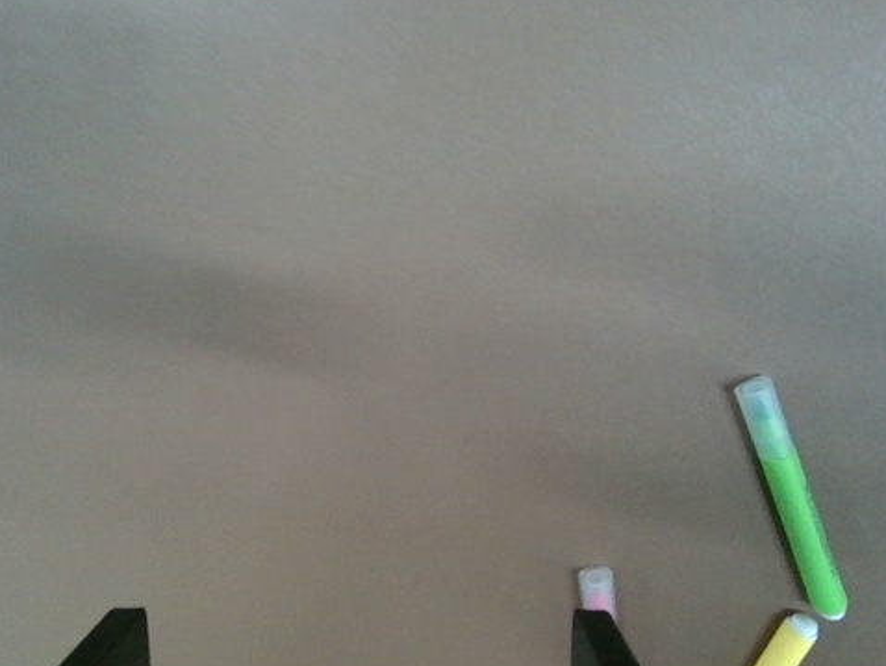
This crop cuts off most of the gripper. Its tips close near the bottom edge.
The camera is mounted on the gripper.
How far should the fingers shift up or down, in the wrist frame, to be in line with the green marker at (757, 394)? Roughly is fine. up: 0.04 m
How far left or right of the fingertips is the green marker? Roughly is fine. right: 0.16 m
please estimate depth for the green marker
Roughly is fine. 0.31 m
